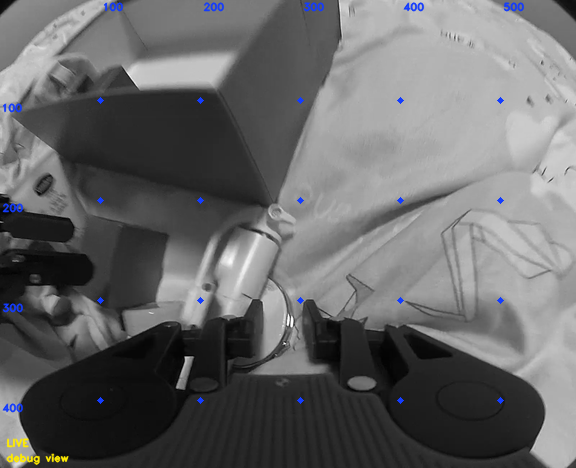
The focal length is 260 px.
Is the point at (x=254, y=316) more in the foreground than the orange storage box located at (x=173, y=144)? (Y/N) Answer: Y
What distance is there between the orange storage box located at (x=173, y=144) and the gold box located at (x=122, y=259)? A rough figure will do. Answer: Approximately 3 inches
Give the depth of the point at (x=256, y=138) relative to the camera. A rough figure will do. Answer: Approximately 5 inches
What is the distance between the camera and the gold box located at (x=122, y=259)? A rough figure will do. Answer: Approximately 6 inches
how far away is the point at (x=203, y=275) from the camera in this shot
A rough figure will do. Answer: Approximately 6 inches
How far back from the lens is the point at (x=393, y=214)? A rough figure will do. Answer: Approximately 6 inches
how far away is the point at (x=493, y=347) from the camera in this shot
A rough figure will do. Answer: Approximately 3 inches
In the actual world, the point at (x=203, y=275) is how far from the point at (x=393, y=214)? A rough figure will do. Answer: Approximately 5 inches
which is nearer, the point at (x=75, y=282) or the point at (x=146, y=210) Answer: The point at (x=75, y=282)
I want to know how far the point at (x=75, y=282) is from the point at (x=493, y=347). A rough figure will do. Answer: Approximately 8 inches
